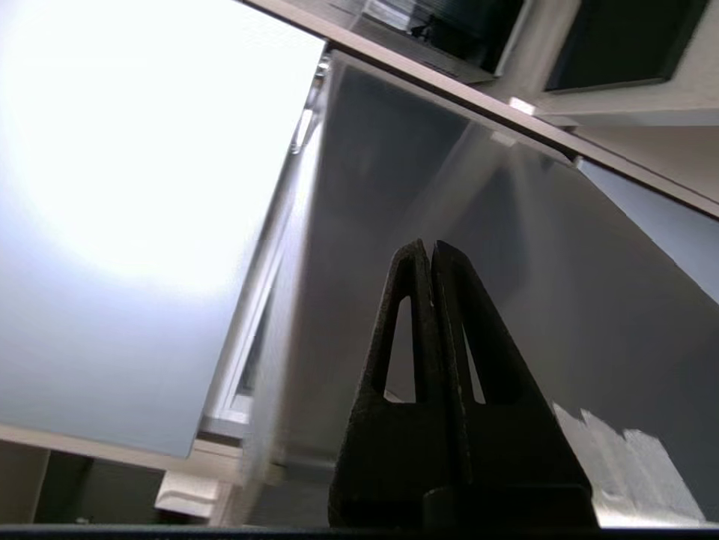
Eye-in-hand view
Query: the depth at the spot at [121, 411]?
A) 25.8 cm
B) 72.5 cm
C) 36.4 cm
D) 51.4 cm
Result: B
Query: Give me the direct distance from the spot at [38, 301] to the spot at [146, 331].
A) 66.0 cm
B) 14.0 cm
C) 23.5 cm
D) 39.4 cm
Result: B
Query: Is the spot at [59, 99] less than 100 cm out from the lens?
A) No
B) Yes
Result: B
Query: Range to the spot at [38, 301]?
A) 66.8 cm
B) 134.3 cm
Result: A
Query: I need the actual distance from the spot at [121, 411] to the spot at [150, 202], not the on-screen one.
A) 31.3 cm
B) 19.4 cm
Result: A
